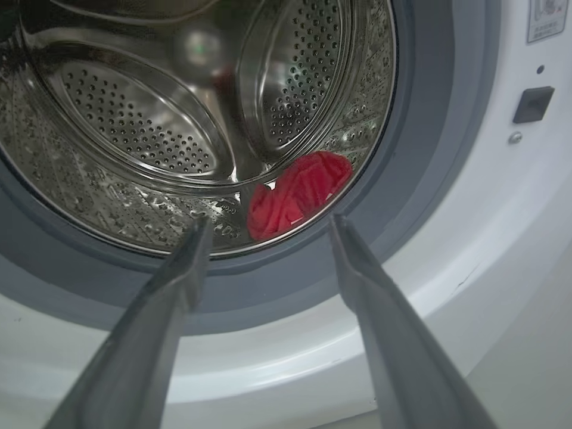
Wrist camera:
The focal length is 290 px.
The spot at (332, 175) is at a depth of 36.6 centimetres.
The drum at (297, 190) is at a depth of 36.8 centimetres.
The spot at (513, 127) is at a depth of 19.3 centimetres.
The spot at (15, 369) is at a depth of 22.5 centimetres.
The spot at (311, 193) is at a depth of 36.4 centimetres.
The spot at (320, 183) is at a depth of 36.7 centimetres.
